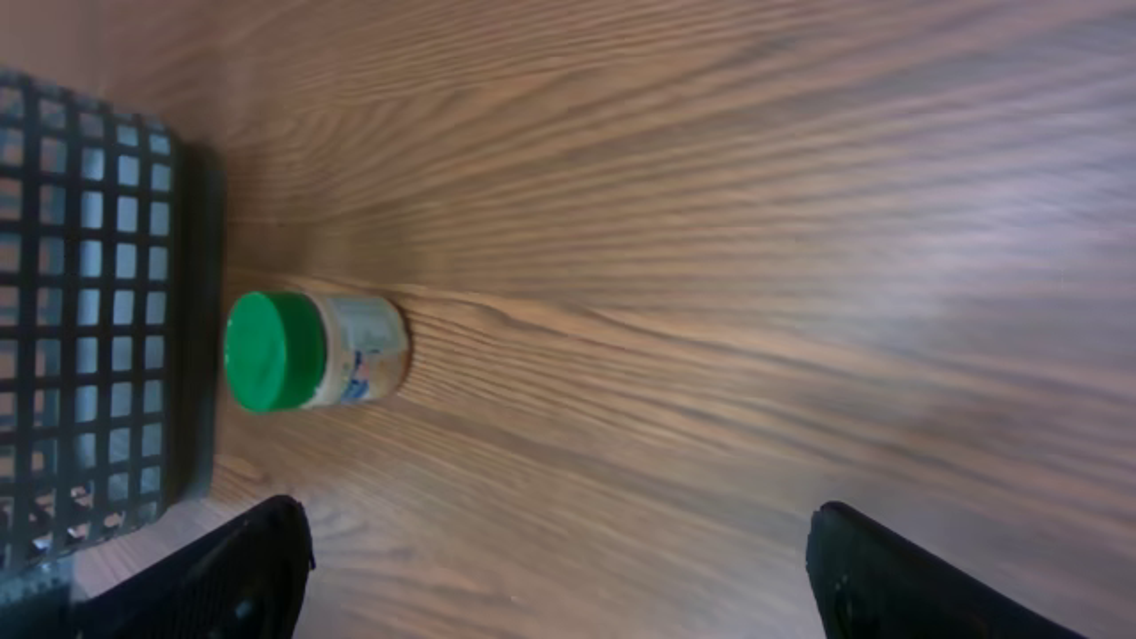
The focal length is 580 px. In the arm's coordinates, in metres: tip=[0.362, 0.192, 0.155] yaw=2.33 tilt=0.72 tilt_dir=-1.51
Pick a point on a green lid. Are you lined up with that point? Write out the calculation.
Green lid: pixel (274, 331)
Where the gripper would land, going straight down: (793, 409)
Gap right in the image ≈ -0.241 m
Gap up in the image ≈ 0.030 m
Image right, in the arm's axes = (cos(yaw), sin(yaw)) = (cos(2.33), sin(2.33)) = (-0.688, 0.725)
Image up, in the arm's axes = (-sin(yaw), cos(yaw)) = (-0.725, -0.688)
Move = gap right × image right + gap up × image up = -0.241 × (-0.688, 0.725) + 0.030 × (-0.725, -0.688) = (0.144, -0.195) m
New position = tip + move = (0.362, 0.192) + (0.144, -0.195) = (0.506, -0.003) m
Distance to move = √(0.144² + (-0.195)²) = 0.242 m
Lined up (within 0.02 m)? 0.242 ≥ 0.02, so no
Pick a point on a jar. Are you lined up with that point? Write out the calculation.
Jar: pixel (316, 347)
Where the gripper would land, going straight down: (793, 409)
Gap right in the image ≈ -0.229 m
Gap up in the image ≈ 0.022 m
Image right, in the arm's axes = (cos(yaw), sin(yaw)) = (cos(2.33), sin(2.33)) = (-0.688, 0.725)
Image up, in the arm's axes = (-sin(yaw), cos(yaw)) = (-0.725, -0.688)
Move = gap right × image right + gap up × image up = -0.229 × (-0.688, 0.725) + 0.022 × (-0.725, -0.688) = (0.142, -0.181) m
New position = tip + move = (0.362, 0.192) + (0.142, -0.181) = (0.504, 0.011) m
Distance to move = √(0.142² + (-0.181)²) = 0.230 m
Lined up (within 0.02 m)? 0.230 ≥ 0.02, so no
